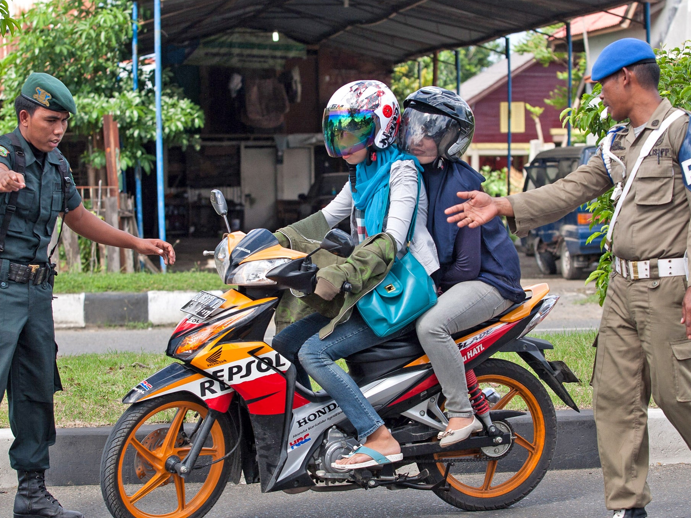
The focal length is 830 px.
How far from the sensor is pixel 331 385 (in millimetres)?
3347

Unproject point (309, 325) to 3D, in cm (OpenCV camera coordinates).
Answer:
(-15, 29, 360)

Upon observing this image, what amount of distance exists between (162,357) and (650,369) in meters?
3.74

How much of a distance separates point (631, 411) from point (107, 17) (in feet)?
33.5

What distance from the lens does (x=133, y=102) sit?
11.8 m

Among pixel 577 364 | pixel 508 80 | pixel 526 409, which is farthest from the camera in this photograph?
pixel 508 80

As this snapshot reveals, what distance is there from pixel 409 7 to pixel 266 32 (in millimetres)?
6558

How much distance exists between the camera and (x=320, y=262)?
3537mm

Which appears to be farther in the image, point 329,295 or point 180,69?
point 180,69

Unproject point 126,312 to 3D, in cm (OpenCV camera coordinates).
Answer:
(-228, 56, 869)

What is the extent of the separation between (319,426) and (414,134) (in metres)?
1.27

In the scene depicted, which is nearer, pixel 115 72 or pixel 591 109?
pixel 591 109

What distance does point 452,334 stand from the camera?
351 cm

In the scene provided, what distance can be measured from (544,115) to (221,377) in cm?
3440

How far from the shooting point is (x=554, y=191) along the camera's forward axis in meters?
3.40

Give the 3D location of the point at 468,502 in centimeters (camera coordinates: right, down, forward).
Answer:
(55, 109, 371)

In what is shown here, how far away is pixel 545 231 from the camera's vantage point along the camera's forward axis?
1288 centimetres

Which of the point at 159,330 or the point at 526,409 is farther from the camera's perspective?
the point at 159,330

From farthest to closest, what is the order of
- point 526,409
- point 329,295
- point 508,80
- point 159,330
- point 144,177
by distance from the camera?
point 144,177, point 508,80, point 159,330, point 526,409, point 329,295

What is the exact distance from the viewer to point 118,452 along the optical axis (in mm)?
3214

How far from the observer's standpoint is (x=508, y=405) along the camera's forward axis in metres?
4.05

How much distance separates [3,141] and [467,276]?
80.9 inches

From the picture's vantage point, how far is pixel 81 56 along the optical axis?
12028 millimetres
